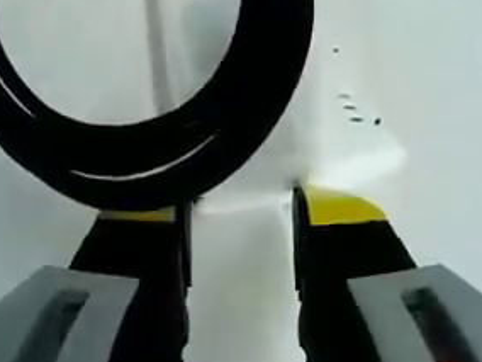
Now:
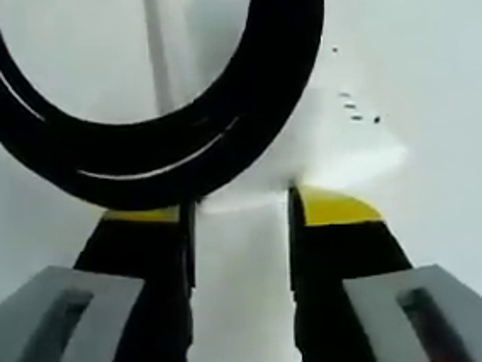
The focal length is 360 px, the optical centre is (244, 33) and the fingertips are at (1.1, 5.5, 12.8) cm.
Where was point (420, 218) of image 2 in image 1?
[424, 218]
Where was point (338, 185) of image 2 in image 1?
[344, 185]
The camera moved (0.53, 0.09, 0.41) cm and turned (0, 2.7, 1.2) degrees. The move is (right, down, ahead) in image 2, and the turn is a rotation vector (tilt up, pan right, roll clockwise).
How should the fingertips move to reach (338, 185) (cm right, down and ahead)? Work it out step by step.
In image 1: (344, 185)
Lens distortion: too large to triangulate
Depth ~ 14.1 cm
Right of the camera ~ 4.0 cm
Down from the camera ~ 6.5 cm
Offset = (right, down, depth) - fingertips = (4.0, 6.5, 14.1) - (1.1, 5.5, 12.8) = (2.9, 1.0, 1.3) cm
Would the fingertips close on that exact spot? maybe
